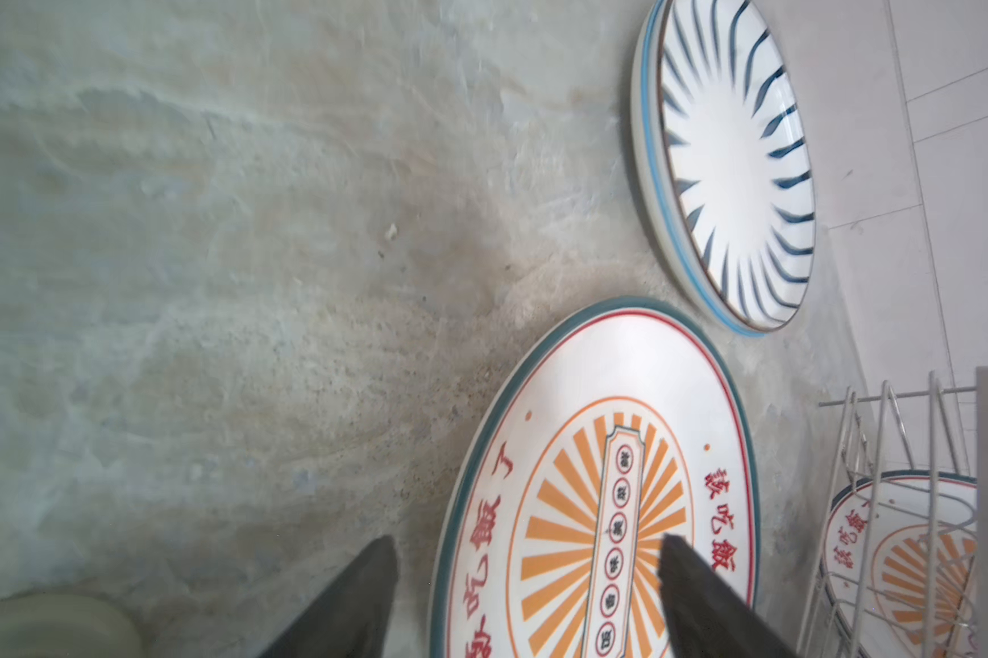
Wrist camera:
Would a rightward motion of the gripper carry it toward the dish rack at column 847, row 616? Write 1 for yes and 0 for no.
1
Which way should the gripper move sideways to get away from the plate at column 608, row 460, left or right?
left
Approaching the dish rack at column 847, row 616: gripper up or down in frame?
down
depth relative to the camera, the dish rack at column 847, row 616 vs the plate at column 608, row 460: farther or closer?
farther
Tell me if the plate at column 608, row 460 is up or down from the dish rack at column 847, row 616 in this photo.
up
